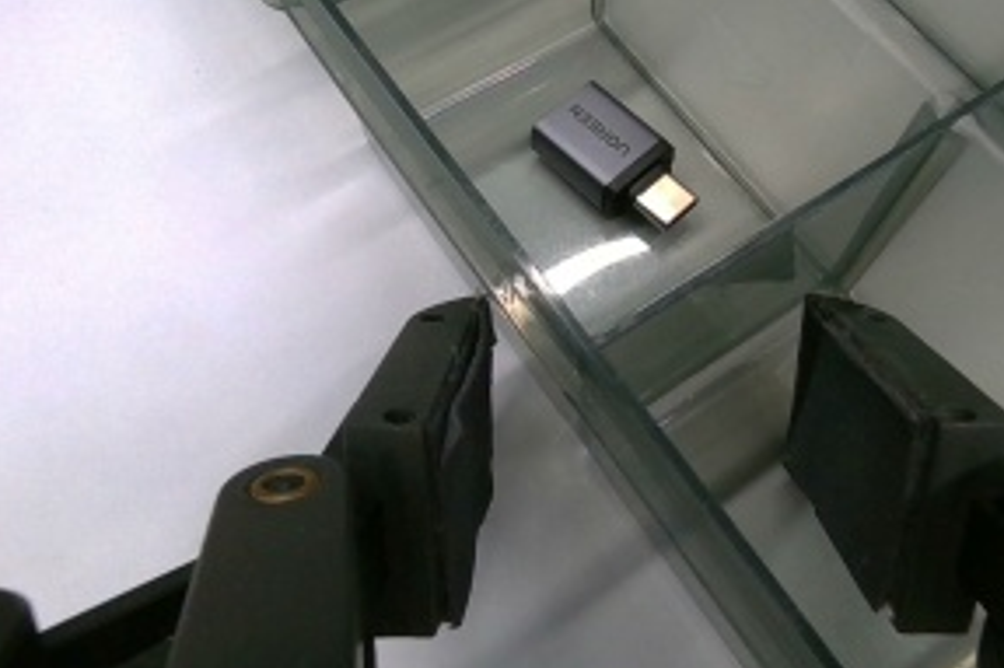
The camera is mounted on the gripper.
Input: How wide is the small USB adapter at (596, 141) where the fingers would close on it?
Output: To fit around the small USB adapter at (596, 141), the fingers should spread 1.5 centimeters.
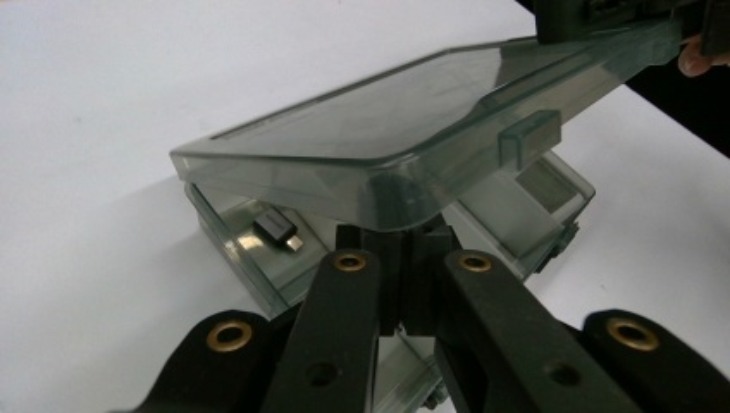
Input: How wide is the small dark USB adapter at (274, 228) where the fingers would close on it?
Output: To fit around the small dark USB adapter at (274, 228), the fingers should spread 1.4 centimeters.
